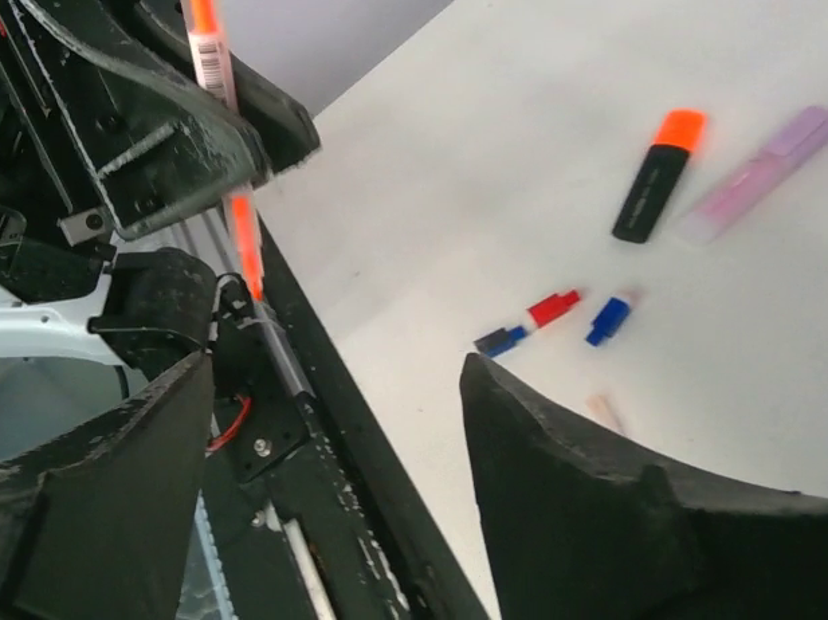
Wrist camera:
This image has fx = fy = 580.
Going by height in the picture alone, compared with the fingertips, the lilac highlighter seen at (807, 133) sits higher.
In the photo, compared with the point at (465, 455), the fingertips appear higher.
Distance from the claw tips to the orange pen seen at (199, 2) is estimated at 0.100 m.
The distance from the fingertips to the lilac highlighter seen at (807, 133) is 0.380 m.
